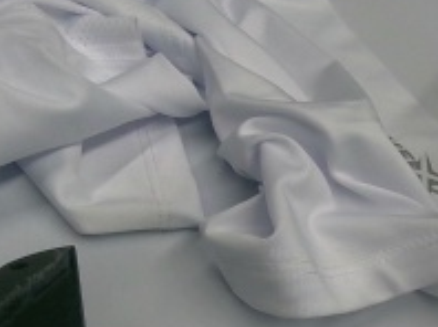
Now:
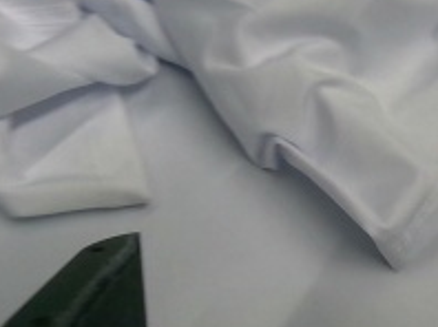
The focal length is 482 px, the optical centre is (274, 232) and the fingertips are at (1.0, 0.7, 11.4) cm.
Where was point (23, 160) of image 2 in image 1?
[91, 182]
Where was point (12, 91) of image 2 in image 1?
[87, 120]
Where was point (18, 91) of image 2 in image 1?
[93, 121]
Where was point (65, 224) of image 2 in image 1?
[127, 242]
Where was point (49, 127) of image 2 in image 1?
[114, 153]
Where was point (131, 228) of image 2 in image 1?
[184, 249]
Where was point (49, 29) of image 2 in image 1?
[120, 65]
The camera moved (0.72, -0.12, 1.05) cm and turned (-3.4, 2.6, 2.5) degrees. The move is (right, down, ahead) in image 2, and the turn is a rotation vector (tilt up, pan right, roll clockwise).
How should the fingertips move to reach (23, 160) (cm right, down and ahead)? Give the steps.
In image 1: (91, 182)
Lens distortion: small
Corrected for the turn = (91, 182) rotated by (3.4, -2.6, -2.5) degrees = (61, 160)
Disparity in x = 61 - 23 = 38 px
Pixels from centre = 61 - 274 = -213 px
Depth = (focal length × move right - pixels from centre × move ahead) / disparity = (482 × 0.72 - (-213) × 1.05) / 38 = (347.04 - (-223.65)) / 38 = 570.69 / 38 = 15.0 cm
Right of the camera = (x - centre x) × depth / focal length = (23 - 274) × 15.0 / 482 = -7.8 cm
Down from the camera = (y - centre y) × depth / focal length = (160 - 232) × 15.0 / 482 = -2.2 cm
From the fingertips = (right, down, depth) - fingertips = (-7.8, -2.2, 15.0) - (1.0, 0.7, 11.4) = (-8.8, -2.9, 3.6) cm
Between the fingers? no
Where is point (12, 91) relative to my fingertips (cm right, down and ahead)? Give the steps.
In image 1: (87, 120)
Lens distortion: small
Corrected for the turn = (87, 120) rotated by (3.4, -2.6, -2.5) degrees = (53, 96)
Disparity in x = 53 - 12 = 41 px
Pixels from centre = 53 - 274 = -221 px
Depth = (focal length × move right - pixels from centre × move ahead) / disparity = (482 × 0.72 - (-221) × 1.05) / 41 = (347.04 - (-232.05)) / 41 = 579.09 / 41 = 14.1 cm
Right of the camera ≈ -7.8 cm
Down from the camera ≈ -4.2 cm
From the fingertips = (right, down, depth) - fingertips = (-7.8, -4.2, 14.1) - (1.0, 0.7, 11.4) = (-8.8, -4.9, 2.7) cm
Between the fingers? no
